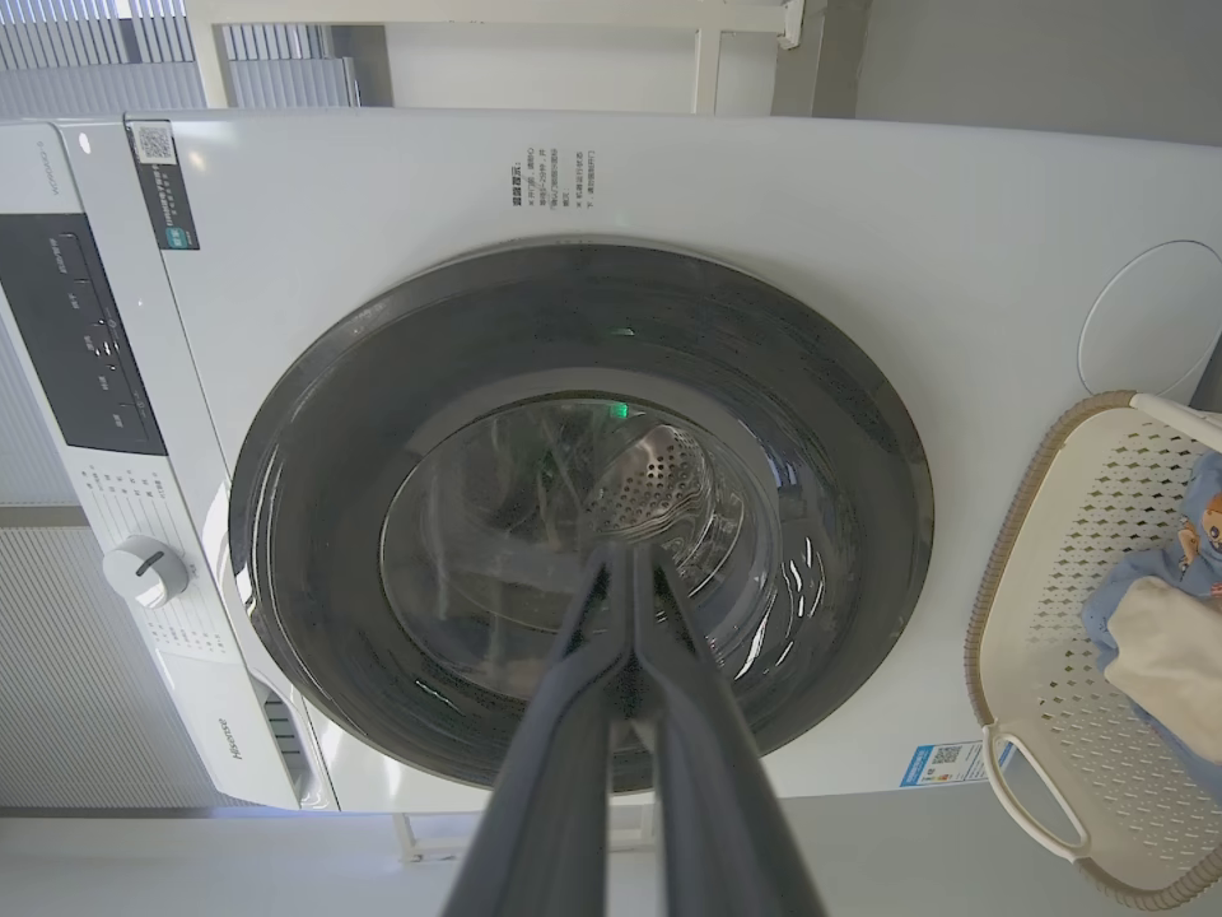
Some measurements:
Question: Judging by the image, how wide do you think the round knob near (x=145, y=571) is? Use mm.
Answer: approximately 51 mm

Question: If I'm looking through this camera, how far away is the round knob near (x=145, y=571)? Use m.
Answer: approximately 0.429 m

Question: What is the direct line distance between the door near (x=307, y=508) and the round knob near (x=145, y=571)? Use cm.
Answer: approximately 15.3 cm

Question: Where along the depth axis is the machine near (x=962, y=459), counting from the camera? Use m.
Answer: approximately 0.436 m

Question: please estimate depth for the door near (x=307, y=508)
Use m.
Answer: approximately 0.385 m

